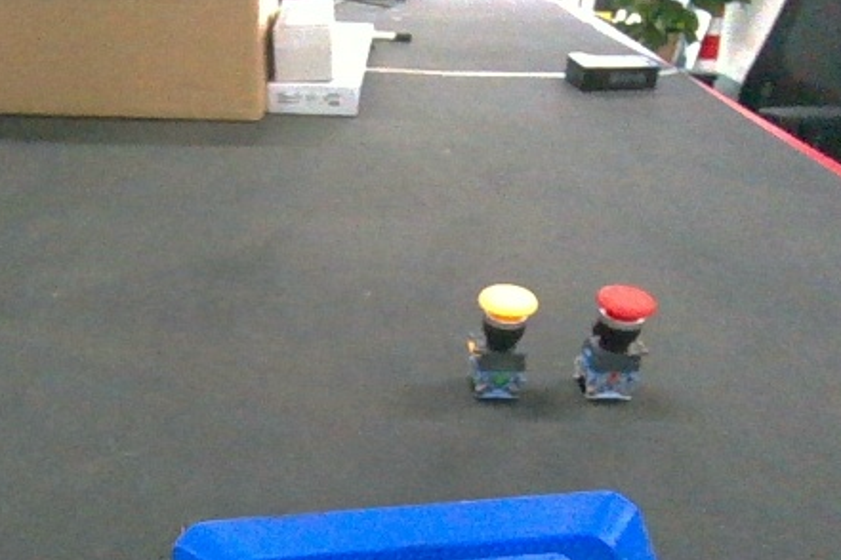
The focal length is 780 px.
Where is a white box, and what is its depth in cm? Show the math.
Location: (307, 18)
Edges: (273, 40), (330, 40)
Apparent size = 330 − 273 = 57 px
Real size ≈ 8.5 cm
Distance = focal length × real size ÷ apparent size = 780 × 8.5 ÷ 57 = 116.3 cm
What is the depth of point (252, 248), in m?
0.796
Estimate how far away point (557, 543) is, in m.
0.072
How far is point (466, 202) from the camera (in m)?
0.910
